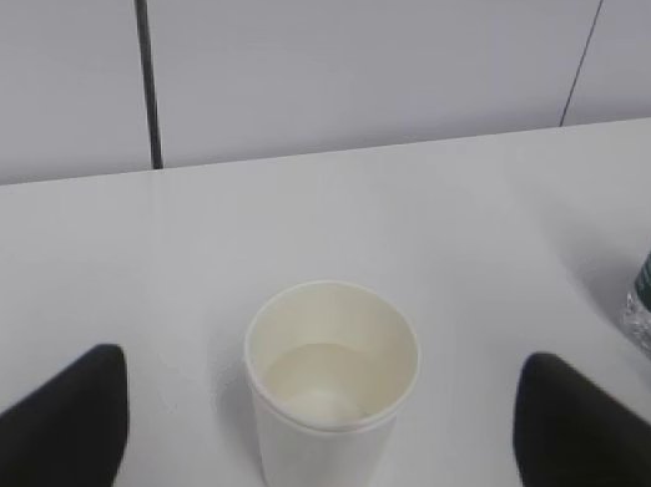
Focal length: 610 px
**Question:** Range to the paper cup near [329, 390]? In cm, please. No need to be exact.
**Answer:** 32 centimetres

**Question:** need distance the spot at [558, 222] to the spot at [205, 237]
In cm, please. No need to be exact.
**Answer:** 25 centimetres

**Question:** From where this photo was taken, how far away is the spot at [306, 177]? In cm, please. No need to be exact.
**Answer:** 47 centimetres

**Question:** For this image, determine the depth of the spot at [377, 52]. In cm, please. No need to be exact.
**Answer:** 46 centimetres

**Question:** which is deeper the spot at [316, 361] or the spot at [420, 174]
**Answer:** the spot at [420, 174]

